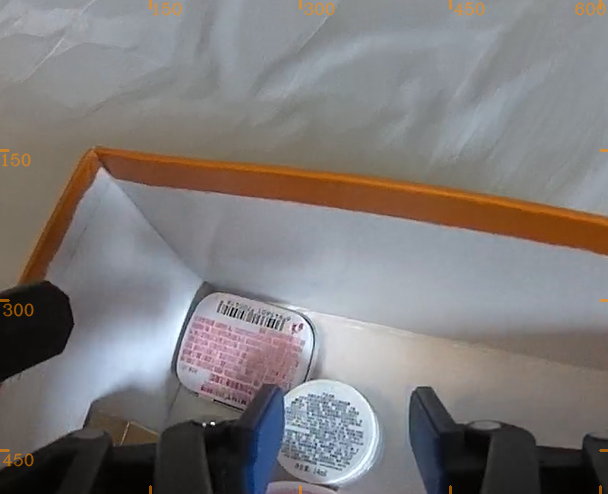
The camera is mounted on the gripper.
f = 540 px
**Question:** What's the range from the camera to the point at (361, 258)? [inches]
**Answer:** 6.1in.

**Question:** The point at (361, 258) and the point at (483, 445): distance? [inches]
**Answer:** Roughly 2.9in in a straight line.

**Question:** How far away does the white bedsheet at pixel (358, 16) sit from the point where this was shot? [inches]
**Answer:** 12.4in from the camera.

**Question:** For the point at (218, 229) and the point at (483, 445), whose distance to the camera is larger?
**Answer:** The point at (218, 229) is farther.

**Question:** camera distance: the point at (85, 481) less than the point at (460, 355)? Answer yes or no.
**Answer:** Yes

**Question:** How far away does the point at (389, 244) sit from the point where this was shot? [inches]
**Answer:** Somewhere near 5.6in.

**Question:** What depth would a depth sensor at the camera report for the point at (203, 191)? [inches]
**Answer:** Around 5.9in.

